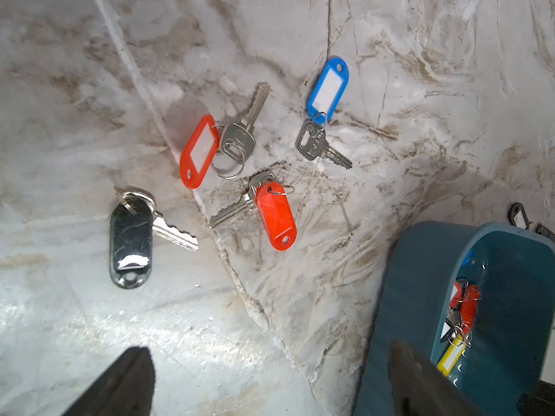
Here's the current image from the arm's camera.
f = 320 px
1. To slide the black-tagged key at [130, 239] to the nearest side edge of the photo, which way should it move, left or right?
left
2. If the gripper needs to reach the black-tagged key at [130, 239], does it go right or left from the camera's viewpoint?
left
